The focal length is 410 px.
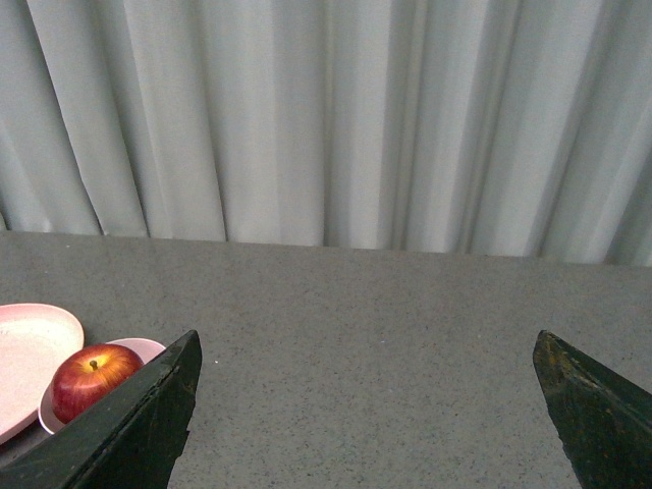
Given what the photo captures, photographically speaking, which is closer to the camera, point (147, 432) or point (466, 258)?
point (147, 432)

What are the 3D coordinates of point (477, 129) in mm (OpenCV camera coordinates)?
(230, -183, 618)

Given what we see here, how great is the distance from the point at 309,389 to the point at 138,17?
521 millimetres

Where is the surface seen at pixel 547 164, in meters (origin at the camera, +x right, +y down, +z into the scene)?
(0.341, -0.131, 0.622)

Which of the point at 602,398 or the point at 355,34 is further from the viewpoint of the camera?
the point at 355,34

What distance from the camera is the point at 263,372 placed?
0.468 metres

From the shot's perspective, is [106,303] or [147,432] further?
[106,303]

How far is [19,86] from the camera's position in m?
0.593

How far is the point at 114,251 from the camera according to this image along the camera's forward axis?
0.700 meters

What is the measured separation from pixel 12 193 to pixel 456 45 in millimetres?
780

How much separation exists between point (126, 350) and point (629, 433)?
40.8cm

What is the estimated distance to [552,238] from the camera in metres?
0.721

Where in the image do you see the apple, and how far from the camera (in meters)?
(93, 378), 0.356 meters

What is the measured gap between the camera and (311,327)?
534mm

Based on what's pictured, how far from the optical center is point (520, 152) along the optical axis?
633 millimetres

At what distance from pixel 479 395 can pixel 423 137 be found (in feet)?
1.313

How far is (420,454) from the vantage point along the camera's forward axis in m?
0.381

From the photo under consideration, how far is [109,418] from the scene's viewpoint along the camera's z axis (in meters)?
0.069
